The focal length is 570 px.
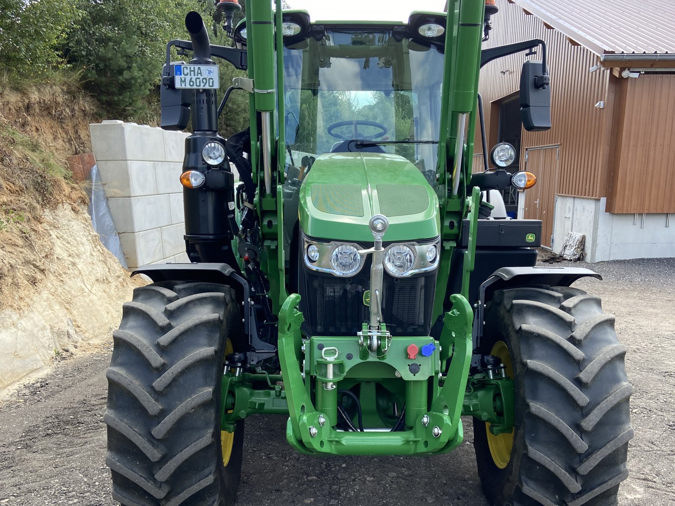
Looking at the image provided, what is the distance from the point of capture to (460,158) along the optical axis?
3.04 m

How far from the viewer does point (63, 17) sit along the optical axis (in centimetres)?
725

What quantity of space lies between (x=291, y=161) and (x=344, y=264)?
4.34 ft

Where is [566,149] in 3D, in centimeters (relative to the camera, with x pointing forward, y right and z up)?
(1292, 524, 236)

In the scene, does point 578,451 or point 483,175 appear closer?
point 578,451

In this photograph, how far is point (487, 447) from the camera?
10.4 ft

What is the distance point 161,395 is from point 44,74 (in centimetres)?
688

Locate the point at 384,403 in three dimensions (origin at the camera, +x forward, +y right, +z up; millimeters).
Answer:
(2877, 241, -767)

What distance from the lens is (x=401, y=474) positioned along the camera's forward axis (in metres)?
3.42

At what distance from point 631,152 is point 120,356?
11.3 meters

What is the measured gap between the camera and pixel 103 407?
14.4 feet

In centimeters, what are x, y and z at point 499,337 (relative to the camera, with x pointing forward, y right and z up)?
(306, 88, -46)

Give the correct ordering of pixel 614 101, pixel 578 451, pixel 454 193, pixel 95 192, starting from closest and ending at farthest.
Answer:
pixel 578 451 → pixel 454 193 → pixel 95 192 → pixel 614 101

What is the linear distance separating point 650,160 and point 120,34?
1015 cm

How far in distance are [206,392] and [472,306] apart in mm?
1848

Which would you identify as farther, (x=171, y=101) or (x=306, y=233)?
(x=171, y=101)

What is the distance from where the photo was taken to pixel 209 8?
16547 millimetres

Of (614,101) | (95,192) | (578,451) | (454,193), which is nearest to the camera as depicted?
(578,451)

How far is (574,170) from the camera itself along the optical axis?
12.5 meters

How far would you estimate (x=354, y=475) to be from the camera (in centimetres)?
340

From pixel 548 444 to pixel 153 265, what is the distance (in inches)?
85.5

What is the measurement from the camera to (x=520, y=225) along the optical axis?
359 cm

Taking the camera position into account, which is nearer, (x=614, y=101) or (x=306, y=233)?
(x=306, y=233)
